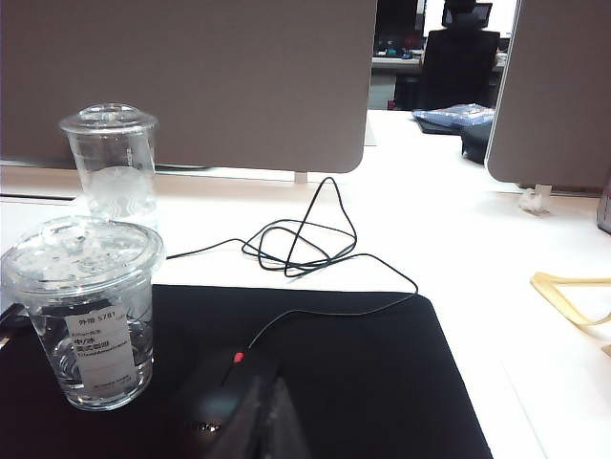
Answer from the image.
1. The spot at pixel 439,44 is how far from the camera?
279.2 cm.
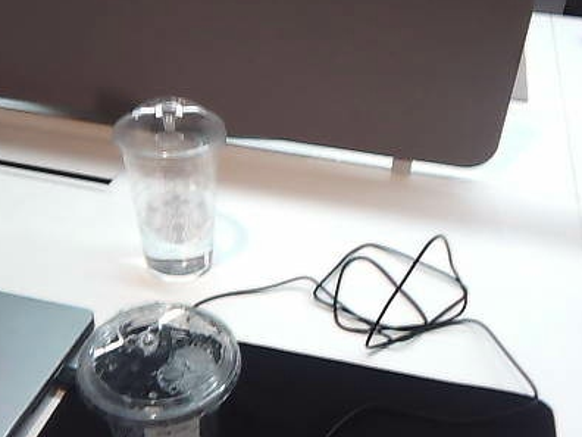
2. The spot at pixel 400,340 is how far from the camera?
56.8 cm.
